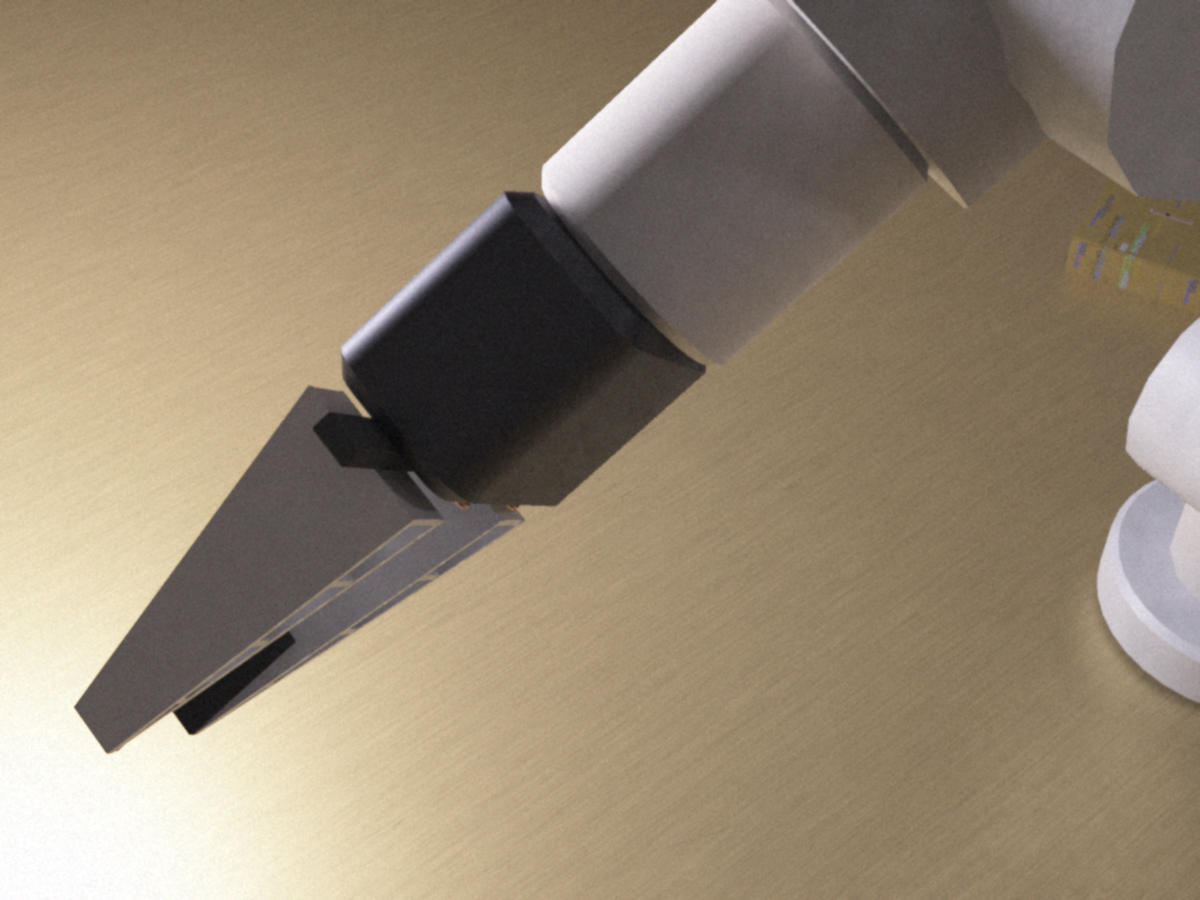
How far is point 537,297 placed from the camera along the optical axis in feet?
1.258

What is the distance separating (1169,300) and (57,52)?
2.522ft

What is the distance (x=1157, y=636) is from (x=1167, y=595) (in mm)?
24

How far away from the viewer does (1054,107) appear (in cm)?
36.3

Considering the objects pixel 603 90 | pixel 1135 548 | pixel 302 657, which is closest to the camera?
pixel 302 657

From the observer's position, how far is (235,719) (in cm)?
86.2

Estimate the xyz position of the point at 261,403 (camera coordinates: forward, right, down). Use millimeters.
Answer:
(1015, -191, -26)

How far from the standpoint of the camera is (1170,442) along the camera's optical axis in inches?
32.60

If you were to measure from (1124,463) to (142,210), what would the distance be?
0.617 m

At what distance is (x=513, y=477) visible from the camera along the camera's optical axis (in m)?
0.401

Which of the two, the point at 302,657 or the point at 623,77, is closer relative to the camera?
the point at 302,657

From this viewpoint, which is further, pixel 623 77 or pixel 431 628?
pixel 623 77

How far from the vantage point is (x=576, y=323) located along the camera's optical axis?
38.1 centimetres

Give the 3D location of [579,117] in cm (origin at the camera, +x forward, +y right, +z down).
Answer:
(121.4, -1.4, -22.4)

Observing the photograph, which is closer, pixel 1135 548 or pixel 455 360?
pixel 455 360

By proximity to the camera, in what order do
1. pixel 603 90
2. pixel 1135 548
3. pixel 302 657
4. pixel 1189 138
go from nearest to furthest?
1. pixel 1189 138
2. pixel 302 657
3. pixel 1135 548
4. pixel 603 90

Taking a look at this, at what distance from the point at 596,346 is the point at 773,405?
646mm

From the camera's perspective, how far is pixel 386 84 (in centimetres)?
123.9

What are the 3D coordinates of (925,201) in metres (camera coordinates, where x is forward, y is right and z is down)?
(1.154, 0.209, -0.159)

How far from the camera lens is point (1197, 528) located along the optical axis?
860mm

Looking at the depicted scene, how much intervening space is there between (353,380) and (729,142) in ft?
0.319

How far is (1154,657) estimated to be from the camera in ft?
2.870

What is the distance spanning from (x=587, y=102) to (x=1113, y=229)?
36.2cm
